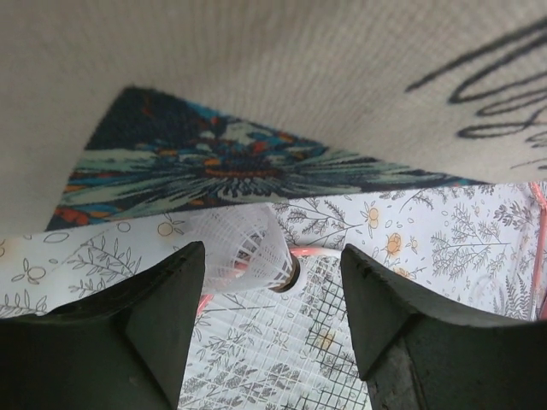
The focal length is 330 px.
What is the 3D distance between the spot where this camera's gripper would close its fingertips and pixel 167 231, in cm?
7.7

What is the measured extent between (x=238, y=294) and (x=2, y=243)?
12.9 centimetres

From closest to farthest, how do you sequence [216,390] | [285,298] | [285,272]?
[285,272] < [216,390] < [285,298]

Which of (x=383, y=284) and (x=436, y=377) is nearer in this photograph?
(x=436, y=377)

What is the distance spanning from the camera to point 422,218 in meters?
0.321

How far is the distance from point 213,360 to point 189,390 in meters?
0.022

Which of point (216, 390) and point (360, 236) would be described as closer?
point (216, 390)

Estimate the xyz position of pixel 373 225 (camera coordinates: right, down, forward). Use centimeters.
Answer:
(8.5, 1.5, 28.6)

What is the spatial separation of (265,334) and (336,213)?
0.344 feet

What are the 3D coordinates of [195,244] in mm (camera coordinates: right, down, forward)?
(-34, 16, 142)

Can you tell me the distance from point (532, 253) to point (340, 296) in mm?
355

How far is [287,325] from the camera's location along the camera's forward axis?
0.241m

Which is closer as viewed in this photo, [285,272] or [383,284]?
[383,284]

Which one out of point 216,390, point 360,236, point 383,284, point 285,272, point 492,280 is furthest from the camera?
point 492,280

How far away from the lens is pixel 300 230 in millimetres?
245

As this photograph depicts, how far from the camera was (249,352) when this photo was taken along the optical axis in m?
0.225

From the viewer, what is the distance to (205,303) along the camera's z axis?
0.206 m

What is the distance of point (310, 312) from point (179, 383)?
0.152 m

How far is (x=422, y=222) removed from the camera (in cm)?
32.2

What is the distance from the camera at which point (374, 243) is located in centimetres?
28.7

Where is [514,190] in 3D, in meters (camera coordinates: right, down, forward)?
(0.306, -0.023, 0.421)

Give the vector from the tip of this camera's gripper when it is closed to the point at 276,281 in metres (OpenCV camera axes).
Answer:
(0.003, 0.022, 0.039)

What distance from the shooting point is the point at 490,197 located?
0.389 m

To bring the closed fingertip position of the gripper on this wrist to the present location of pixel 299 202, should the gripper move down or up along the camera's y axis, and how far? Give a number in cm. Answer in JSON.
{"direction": "up", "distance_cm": 2.4}

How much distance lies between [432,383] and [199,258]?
100 mm

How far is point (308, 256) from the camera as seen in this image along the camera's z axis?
9.81 inches

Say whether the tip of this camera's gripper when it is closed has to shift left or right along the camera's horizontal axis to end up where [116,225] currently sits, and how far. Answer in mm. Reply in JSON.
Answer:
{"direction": "left", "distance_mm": 84}
